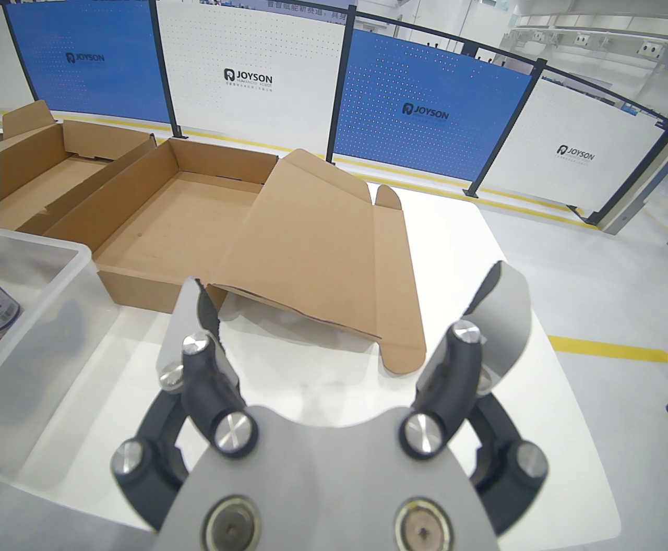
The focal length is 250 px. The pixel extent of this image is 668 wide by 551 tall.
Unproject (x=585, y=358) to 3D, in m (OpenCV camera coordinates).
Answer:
(1.394, 0.511, 1.285)

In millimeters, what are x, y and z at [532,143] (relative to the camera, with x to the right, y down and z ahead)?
(1733, -1064, 2072)

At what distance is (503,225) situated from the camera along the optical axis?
2116 millimetres

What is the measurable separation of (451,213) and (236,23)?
7.506 ft

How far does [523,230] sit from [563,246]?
36.4 cm

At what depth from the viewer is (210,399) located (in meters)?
0.07

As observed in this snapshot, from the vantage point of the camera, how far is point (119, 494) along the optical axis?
0.18m

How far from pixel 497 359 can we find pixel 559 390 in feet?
1.15

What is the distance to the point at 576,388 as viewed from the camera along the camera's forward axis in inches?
45.52

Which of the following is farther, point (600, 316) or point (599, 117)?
point (599, 117)

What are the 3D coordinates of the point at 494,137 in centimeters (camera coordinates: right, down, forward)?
(140.1, -111.3, 209.2)

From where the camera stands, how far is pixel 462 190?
2454mm

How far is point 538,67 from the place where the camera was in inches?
65.99

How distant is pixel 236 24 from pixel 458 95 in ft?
5.88

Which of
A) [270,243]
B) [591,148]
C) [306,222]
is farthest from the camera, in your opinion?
[591,148]

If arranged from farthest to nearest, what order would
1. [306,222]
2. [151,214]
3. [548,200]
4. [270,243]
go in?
[548,200], [151,214], [306,222], [270,243]

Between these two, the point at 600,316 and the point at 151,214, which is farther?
the point at 600,316

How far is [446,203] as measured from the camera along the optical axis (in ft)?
1.88

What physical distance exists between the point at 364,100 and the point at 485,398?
2.42m

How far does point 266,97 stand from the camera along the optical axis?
208.7cm

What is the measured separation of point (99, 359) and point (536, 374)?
1.699 feet

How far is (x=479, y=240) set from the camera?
1.633 ft

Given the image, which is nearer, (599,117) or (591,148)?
(599,117)
